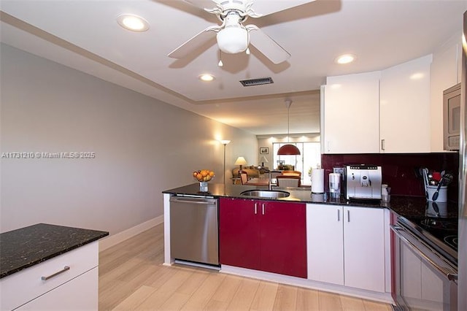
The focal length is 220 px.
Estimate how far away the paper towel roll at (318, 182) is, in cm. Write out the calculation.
Opposite edges: (317, 168), (317, 193)
Physical span ≈ 28.8 cm
Span in pixels = 193 - 168 = 25 px
Depth = focal length · physical span / span in pixels = 220 · 28.8 / 25 = 253.4 cm
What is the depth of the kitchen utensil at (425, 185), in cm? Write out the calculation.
Opposite edges: (425, 167), (425, 197)
Physical span ≈ 29.6 cm
Span in pixels = 197 - 167 = 30 px
Depth = focal length · physical span / span in pixels = 220 · 29.6 / 30 = 217.1 cm
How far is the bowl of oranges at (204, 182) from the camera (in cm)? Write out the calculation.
Opposite edges: (203, 169), (203, 192)
Physical span ≈ 29.5 cm
Span in pixels = 192 - 169 = 23 px
Depth = focal length · physical span / span in pixels = 220 · 29.5 / 23 = 282.2 cm
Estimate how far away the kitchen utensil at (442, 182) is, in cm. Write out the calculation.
Opposite edges: (452, 173), (431, 199)
Physical span ≈ 29.7 cm
Span in pixels = √((452 - 431)² + (199 - 173)²) = 33 px
Depth = focal length · physical span / span in pixels = 220 · 29.7 / 33 = 198.0 cm
